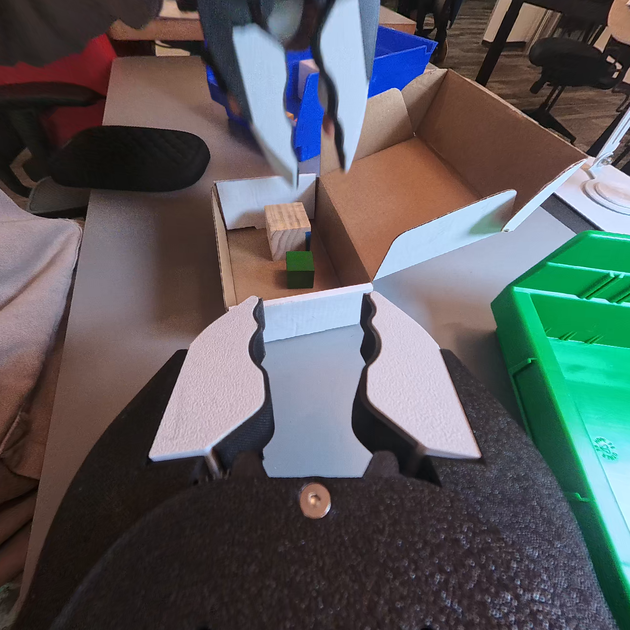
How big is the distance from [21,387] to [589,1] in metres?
2.21

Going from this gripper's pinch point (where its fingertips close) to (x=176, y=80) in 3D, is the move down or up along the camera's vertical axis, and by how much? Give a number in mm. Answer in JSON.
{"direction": "up", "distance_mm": 455}

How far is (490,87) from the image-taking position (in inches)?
111.03

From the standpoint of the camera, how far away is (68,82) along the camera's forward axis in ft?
1.91

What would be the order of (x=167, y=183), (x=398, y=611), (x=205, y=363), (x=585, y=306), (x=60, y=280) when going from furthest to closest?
(x=167, y=183), (x=60, y=280), (x=585, y=306), (x=205, y=363), (x=398, y=611)

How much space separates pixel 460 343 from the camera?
235 millimetres

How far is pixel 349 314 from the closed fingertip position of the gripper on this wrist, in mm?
78

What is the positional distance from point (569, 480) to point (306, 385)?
0.526 feet

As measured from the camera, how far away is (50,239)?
0.829 feet

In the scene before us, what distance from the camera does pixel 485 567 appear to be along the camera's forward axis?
4.2 cm

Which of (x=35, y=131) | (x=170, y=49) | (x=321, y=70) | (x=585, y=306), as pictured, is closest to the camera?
(x=321, y=70)

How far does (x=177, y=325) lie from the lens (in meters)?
0.23

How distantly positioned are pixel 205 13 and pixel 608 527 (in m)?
0.32

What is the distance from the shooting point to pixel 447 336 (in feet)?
0.78

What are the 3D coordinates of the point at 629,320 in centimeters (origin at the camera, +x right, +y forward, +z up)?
(25.4, 21.4, -0.4)

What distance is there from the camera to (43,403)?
0.20 meters

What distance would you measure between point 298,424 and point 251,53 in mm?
229

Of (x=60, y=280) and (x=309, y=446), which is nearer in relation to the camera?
(x=309, y=446)

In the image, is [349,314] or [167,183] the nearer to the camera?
[349,314]

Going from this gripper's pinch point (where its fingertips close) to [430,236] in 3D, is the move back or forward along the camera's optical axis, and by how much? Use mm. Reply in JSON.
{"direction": "forward", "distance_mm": 21}

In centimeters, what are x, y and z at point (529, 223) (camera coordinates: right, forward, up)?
(27.5, 33.9, 11.7)

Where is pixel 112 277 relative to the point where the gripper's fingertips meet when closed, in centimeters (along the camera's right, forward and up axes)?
(-19.1, 10.5, 2.7)

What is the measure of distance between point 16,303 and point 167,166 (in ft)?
0.71

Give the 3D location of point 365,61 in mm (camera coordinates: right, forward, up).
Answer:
(31, 166, 159)

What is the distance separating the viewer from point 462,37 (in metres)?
3.89

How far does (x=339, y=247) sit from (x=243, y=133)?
1.045ft

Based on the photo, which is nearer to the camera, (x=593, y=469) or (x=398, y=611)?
(x=398, y=611)
